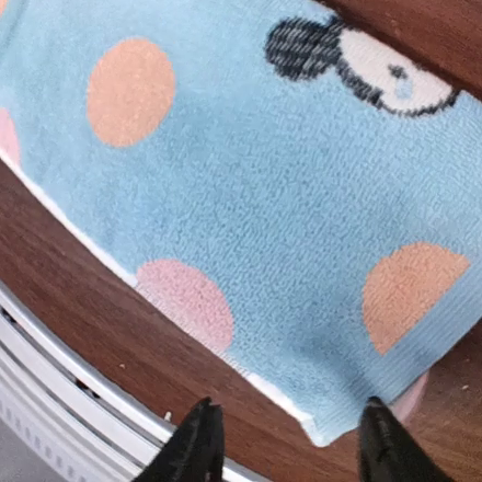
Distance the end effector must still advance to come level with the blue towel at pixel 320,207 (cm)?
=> 4.6 cm
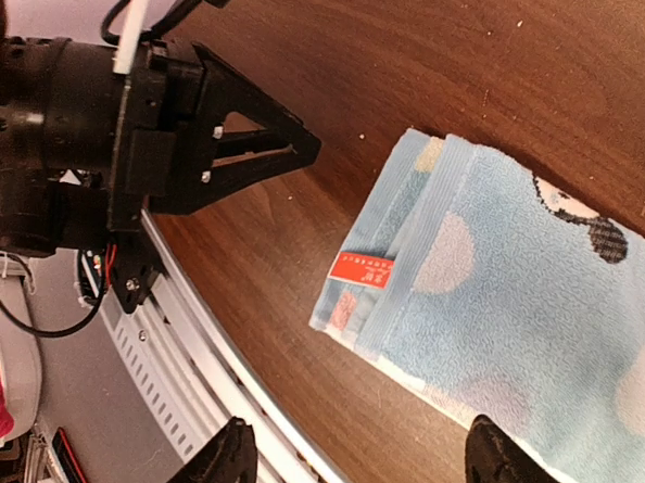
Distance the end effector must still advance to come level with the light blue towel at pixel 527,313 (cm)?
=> 6.9 cm
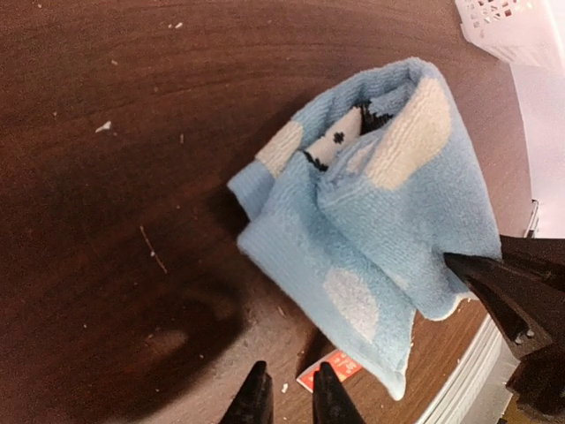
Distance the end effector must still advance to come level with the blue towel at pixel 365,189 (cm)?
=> 3.0 cm
